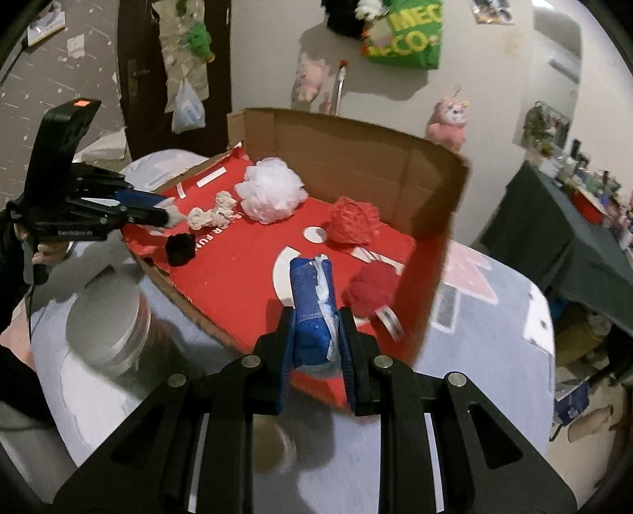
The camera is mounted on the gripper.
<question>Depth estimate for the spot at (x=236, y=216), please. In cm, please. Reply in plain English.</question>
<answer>The camera sees the spot at (x=236, y=216) at a depth of 34.8 cm.</answer>
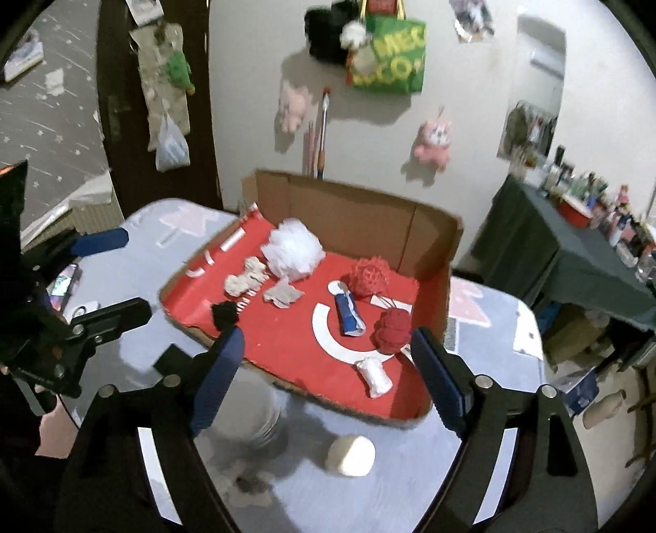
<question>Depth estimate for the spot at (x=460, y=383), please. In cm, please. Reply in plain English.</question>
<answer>The camera sees the spot at (x=460, y=383) at a depth of 7.0 cm.</answer>
